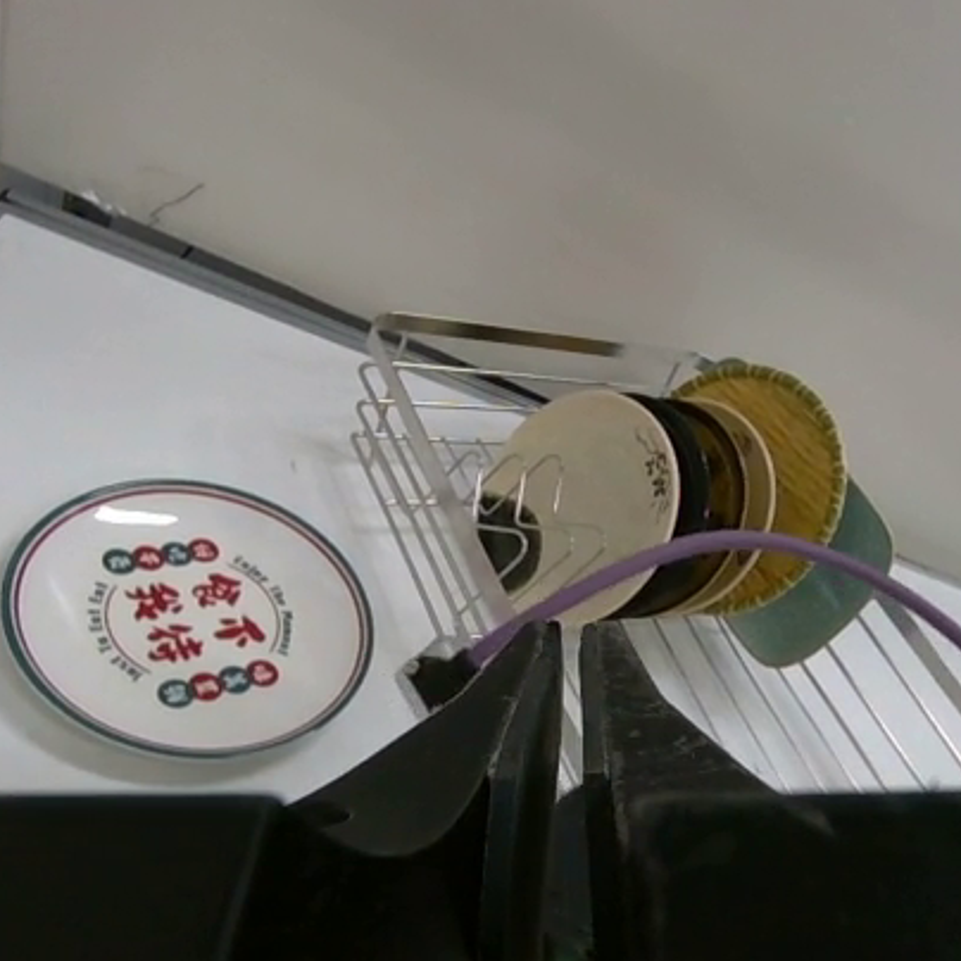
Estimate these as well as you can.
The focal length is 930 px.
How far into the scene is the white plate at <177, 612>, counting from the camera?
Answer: The depth is 478 mm.
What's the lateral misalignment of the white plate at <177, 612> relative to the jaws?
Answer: It comes to 214 mm to the left.
